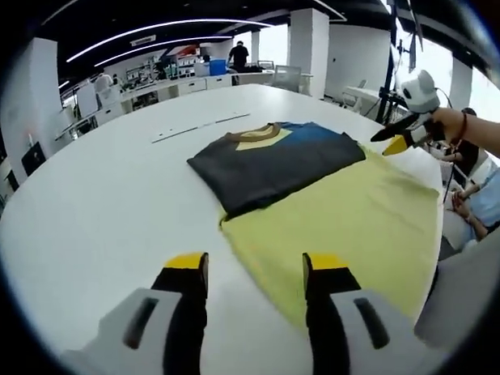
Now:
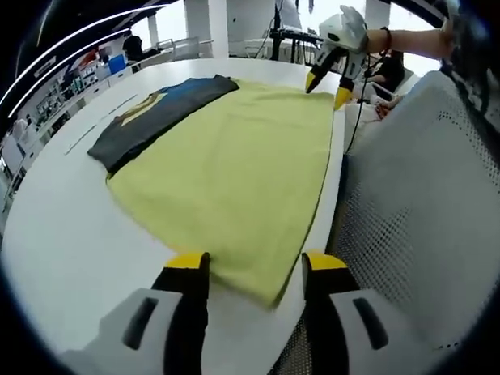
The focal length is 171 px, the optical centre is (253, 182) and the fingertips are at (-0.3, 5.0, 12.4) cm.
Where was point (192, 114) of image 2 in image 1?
[326, 177]
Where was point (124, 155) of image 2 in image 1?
[251, 202]
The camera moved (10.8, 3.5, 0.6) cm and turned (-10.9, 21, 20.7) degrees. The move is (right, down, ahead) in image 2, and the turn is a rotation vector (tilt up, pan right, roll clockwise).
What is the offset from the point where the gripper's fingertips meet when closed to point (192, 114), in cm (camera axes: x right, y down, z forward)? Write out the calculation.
Same point in image 1: (326, 177)
Lens distortion: too large to triangulate
Estimated depth ≈ 26.0 cm
Right of the camera ≈ -10.4 cm
Down from the camera ≈ -11.4 cm
Offset = (right, down, depth) - fingertips = (-10.4, -11.4, 26.0) - (-0.3, 5.0, 12.4) = (-10.1, -16.4, 13.6) cm
Would the fingertips close on that exact spot? no
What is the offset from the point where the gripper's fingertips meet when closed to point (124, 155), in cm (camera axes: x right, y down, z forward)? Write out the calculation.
Same point in image 1: (251, 202)
Lens distortion: too large to triangulate
Estimated depth ≈ 18.7 cm
Right of the camera ≈ -18.1 cm
Down from the camera ≈ -3.7 cm
Offset = (right, down, depth) - fingertips = (-18.1, -3.7, 18.7) - (-0.3, 5.0, 12.4) = (-17.8, -8.7, 6.3) cm
Would the fingertips close on that exact spot? no
